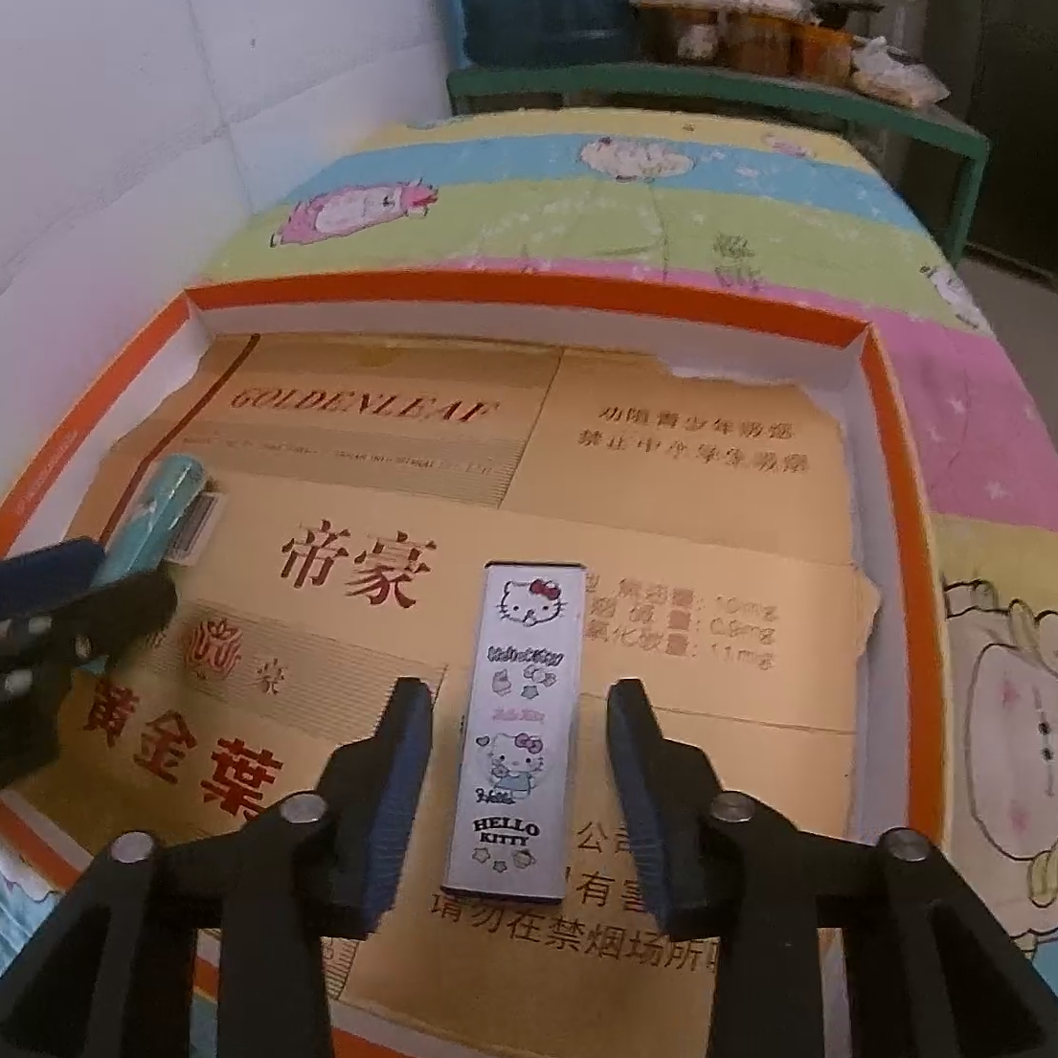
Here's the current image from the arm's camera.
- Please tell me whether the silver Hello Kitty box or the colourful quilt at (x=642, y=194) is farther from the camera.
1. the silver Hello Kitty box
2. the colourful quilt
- 2
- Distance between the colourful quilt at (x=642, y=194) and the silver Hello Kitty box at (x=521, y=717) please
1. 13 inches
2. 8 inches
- 1
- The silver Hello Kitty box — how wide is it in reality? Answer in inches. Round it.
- 1 inch
